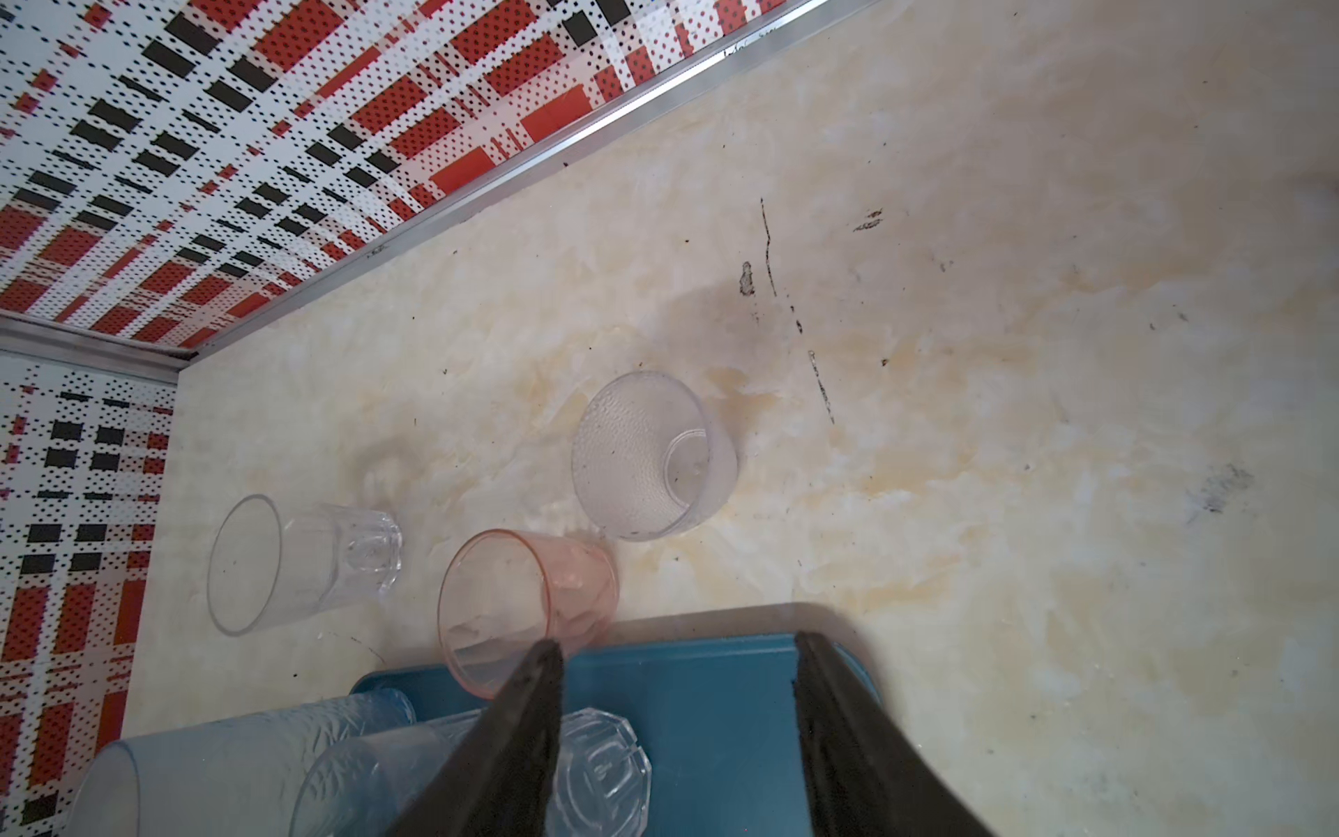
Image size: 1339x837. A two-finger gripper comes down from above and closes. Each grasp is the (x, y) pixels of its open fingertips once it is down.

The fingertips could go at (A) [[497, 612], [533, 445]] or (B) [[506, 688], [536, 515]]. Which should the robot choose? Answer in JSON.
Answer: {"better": "B", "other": "finger_hits_object"}

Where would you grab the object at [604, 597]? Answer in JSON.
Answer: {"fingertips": [[527, 513], [536, 698]]}

